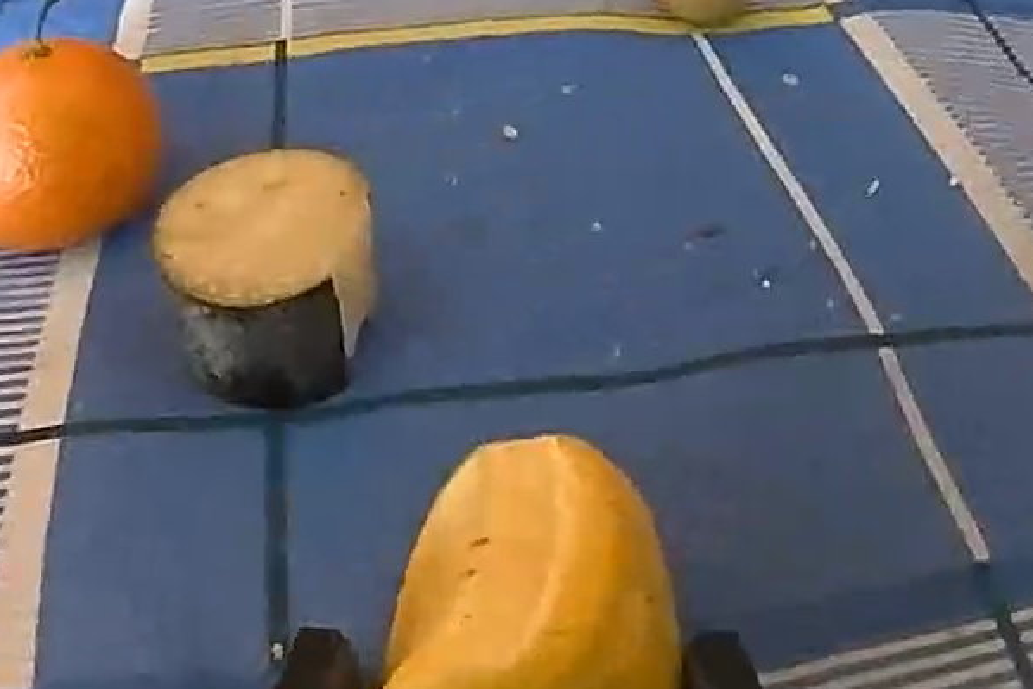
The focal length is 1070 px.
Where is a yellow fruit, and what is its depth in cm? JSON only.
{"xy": [534, 650], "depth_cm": 9.9}
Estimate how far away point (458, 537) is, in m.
0.112
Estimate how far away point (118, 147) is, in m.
0.174
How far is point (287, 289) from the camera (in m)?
0.144
